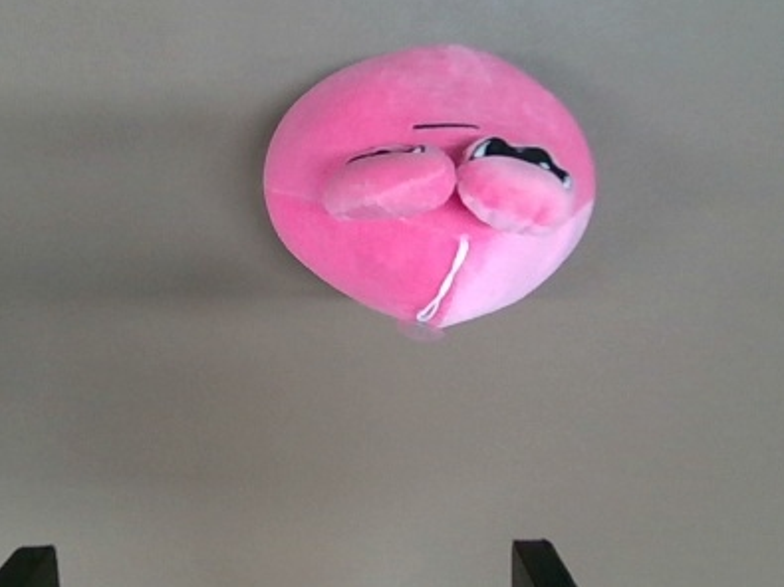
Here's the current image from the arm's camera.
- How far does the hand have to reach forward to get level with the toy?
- I'd say 179 mm.
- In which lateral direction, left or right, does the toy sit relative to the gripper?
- It's right for the toy.
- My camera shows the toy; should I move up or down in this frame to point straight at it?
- The gripper should go up.
